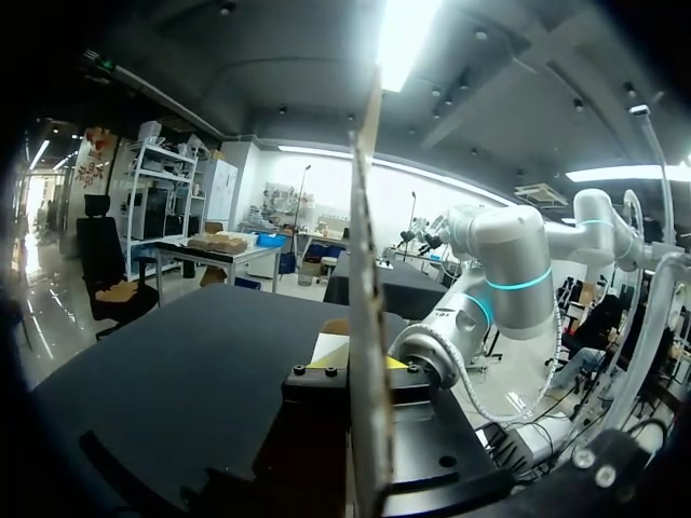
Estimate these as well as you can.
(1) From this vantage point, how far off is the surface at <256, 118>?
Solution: 12.7 feet
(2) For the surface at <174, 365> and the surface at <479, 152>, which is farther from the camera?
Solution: the surface at <479, 152>
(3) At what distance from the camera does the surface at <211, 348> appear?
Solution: 1.2 feet
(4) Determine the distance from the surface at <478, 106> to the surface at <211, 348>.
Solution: 11.2 feet
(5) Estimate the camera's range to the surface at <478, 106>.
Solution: 6.8 feet
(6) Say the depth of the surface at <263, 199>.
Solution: 15.2 feet
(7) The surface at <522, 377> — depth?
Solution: 5.2 feet
